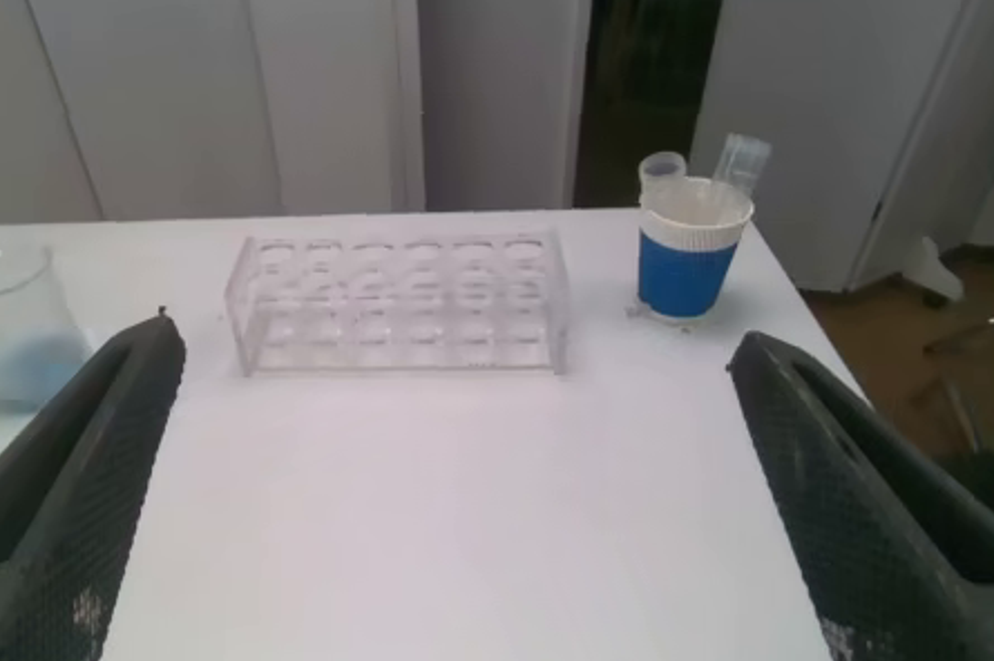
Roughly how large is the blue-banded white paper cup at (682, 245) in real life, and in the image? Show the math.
Actual size ≈ 10.2 cm
Endpoints: (655, 314), (709, 181)
Size in pixels = sqrt((709 - 655)^2 + (314 - 181)^2) = 144 px
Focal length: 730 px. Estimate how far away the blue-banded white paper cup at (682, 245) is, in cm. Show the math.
Distance = focal length * actual size / size in pixels = 730 * 10.2 / 144 = 51.7 cm
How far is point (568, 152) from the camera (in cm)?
124.1
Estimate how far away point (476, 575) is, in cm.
40.1
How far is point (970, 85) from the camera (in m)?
1.39
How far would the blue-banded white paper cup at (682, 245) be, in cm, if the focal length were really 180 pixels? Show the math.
Distance = focal length * actual size / size in pixels = 180 * 10.2 / 144 = 12.7 cm
